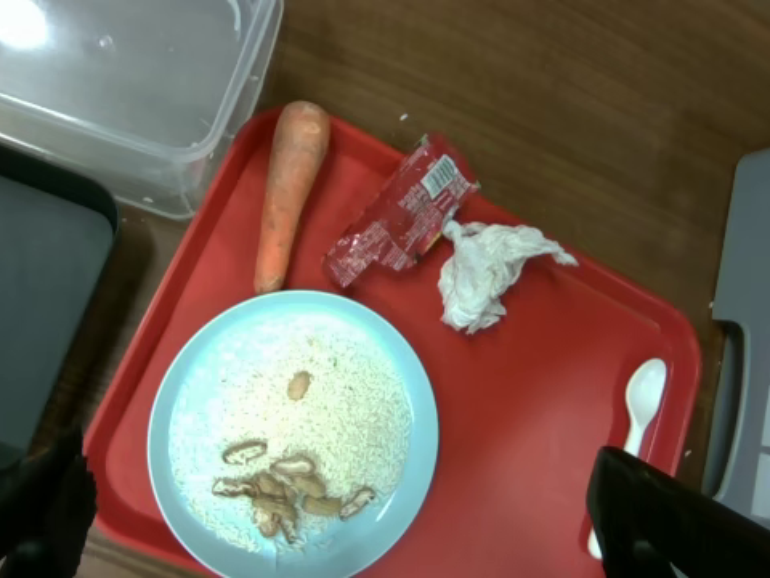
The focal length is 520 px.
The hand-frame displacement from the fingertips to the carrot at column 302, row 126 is 24mm left, 21mm up and 272mm forward.
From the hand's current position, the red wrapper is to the right.
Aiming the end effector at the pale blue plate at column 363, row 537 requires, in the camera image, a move down.
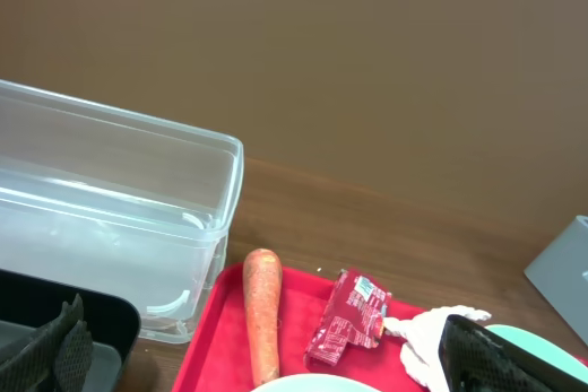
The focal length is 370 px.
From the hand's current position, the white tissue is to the right.
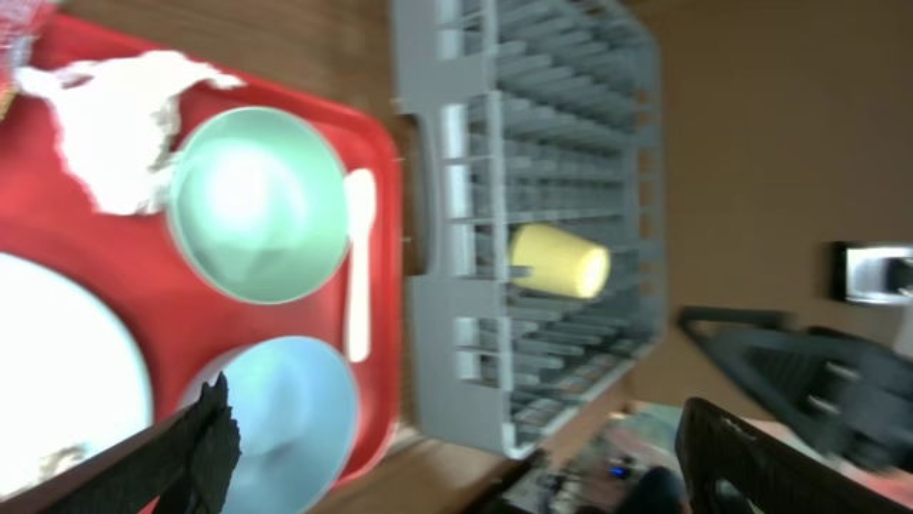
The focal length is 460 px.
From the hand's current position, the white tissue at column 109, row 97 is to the left.
